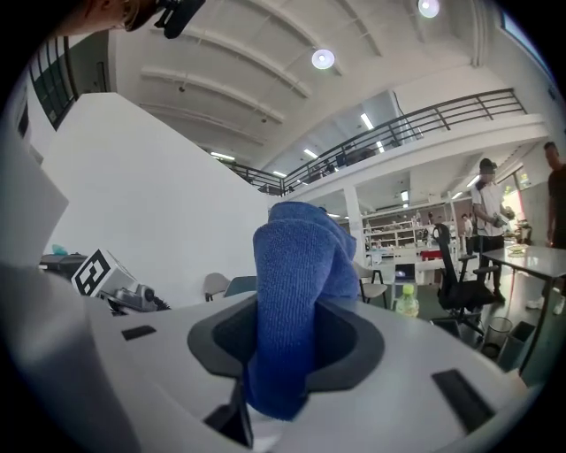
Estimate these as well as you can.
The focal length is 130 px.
**Figure out whether pixel (316, 194) or pixel (192, 261) is nearer the camera.**
pixel (192, 261)

**Which is nearer to the camera, would you say: pixel (380, 169) or pixel (286, 112)?**
pixel (380, 169)

**Looking from the camera, how much further away is pixel (393, 130) than pixel (183, 245)? Answer in m. Digits only.**
0.73

**How far would I have to move to get from pixel (316, 194) to pixel (393, 130) in a straight line? Answer in m. Digits only.**
2.52

**Tell me the distance from the viewpoint to pixel (196, 238). Answer in m. Digits only.**
1.55

**distance pixel (196, 238) and pixel (192, 261)
Answer in m. Digits only.**
0.30

**Could you tell me how far apart pixel (286, 112) and pixel (380, 169) really are? Answer in m. Digits only.**
4.43

